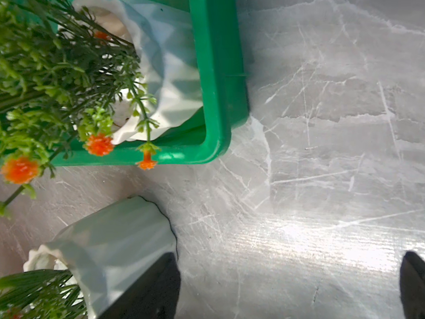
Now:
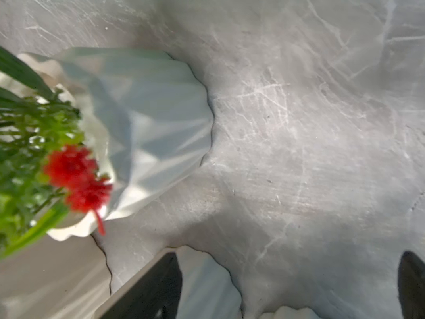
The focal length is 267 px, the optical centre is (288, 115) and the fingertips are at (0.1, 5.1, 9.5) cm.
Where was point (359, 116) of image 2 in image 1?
[265, 235]
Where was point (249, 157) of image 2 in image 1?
[203, 266]
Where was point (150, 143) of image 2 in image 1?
[121, 283]
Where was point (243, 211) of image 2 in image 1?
[206, 306]
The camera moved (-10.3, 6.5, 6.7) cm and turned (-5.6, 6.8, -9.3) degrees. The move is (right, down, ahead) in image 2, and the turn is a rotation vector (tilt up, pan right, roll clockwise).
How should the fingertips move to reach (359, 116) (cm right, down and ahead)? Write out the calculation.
In image 1: (265, 235)
Lens distortion: small
Without the rotation = (265, 235) rotated by (5.6, -6.8, 9.3) degrees = (217, 199)
Disparity in x = 217 - 359 = -142 px
Pixels from centre = 217 - 288 = -71 px
Depth = (focal length · move right - pixels from centre · move ahead) / disparity = (267 · (-10.3) - (-71) · 6.7) / (-142) = (-2750.1 - (-475.7)) / (-142) = -2274.4 / (-142) = 16.0 cm
Right of the camera = (x - centre x) · depth / focal length = (359 - 288) · 16.0 / 267 = 4.3 cm
Down from the camera = (y - centre y) · depth / focal length = (116 - 115) · 16.0 / 267 = 0.1 cm
Offset = (right, down, depth) - fingertips = (4.3, 0.1, 16.0) - (0.1, 5.1, 9.5) = (4.2, -5.0, 6.5) cm
Would closing now pinch that exact spot? no
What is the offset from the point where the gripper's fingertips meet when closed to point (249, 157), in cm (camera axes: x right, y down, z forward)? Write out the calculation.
In image 1: (203, 266)
Lens distortion: small
Without the rotation = (203, 266) rotated by (5.6, -6.8, 9.3) degrees = (150, 222)
Disparity in x = 150 - 249 = -99 px
Pixels from centre = 150 - 288 = -138 px
Depth = (focal length · move right - pixels from centre · move ahead) / disparity = (267 · (-10.3) - (-138) · 6.7) / (-99) = (-2750.1 - (-924.6)) / (-99) = -1825.5 / (-99) = 18.4 cm
Right of the camera ≈ -2.7 cm
Down from the camera ≈ 2.7 cm
Offset = (right, down, depth) - fingertips = (-2.7, 2.7, 18.4) - (0.1, 5.1, 9.5) = (-2.8, -2.4, 8.9) cm
Would closing now pinch that exact spot? no
